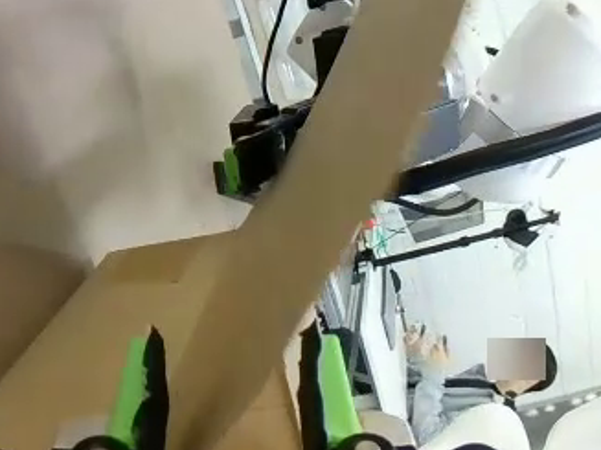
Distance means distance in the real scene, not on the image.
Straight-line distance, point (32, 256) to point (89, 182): 84 millimeters.
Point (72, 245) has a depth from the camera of 364 millimeters.
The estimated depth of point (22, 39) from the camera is 348 millimeters.
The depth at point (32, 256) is 324 millimeters.
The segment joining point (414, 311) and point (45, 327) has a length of 3331 millimeters.
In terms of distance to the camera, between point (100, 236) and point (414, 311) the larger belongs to point (414, 311).
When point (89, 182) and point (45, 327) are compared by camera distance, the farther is point (89, 182).
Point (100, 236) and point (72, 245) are 34 millimeters apart.
